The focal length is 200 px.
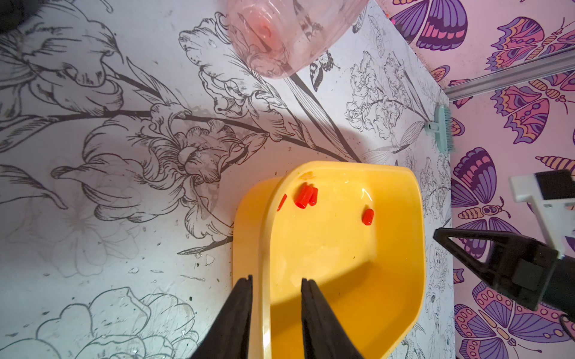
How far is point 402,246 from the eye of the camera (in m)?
0.252

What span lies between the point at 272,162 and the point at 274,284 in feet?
0.349

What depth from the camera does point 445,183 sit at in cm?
54.4

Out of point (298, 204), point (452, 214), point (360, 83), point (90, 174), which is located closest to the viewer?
point (90, 174)

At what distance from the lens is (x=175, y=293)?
13.9 centimetres

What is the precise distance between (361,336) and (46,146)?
0.289 meters

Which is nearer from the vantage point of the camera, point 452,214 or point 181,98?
point 181,98

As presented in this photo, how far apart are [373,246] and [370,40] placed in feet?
0.991

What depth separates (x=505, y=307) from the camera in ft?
1.673

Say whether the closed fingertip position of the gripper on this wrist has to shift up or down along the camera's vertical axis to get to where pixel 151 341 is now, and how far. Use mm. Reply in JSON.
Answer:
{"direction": "down", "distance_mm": 50}

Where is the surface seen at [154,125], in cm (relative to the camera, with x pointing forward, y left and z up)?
(13.7, 8.4, 3.3)

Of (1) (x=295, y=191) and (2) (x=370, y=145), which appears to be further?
(2) (x=370, y=145)

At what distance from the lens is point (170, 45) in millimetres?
145

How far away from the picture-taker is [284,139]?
0.205 m

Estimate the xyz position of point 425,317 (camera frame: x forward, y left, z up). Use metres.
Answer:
(0.414, -0.304, -0.272)

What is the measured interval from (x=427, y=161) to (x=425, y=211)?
10.9cm

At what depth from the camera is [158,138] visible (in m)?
0.138

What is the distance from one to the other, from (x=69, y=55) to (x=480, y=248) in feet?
2.754

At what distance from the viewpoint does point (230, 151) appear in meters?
0.170

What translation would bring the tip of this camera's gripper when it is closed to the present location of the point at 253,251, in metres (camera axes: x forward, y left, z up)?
(0.023, 0.015, 0.009)

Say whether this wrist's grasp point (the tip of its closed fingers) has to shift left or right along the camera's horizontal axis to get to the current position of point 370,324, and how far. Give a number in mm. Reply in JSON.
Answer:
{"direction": "right", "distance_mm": 103}

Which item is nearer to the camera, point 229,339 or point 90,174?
point 229,339

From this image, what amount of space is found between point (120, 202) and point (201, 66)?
10.8 centimetres

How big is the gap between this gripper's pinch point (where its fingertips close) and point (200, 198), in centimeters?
9.0

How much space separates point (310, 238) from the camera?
0.216 metres

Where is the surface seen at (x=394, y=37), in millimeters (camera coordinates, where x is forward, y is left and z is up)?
(387, -224, 251)

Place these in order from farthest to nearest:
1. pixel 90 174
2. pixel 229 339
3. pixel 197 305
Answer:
pixel 197 305 > pixel 90 174 > pixel 229 339
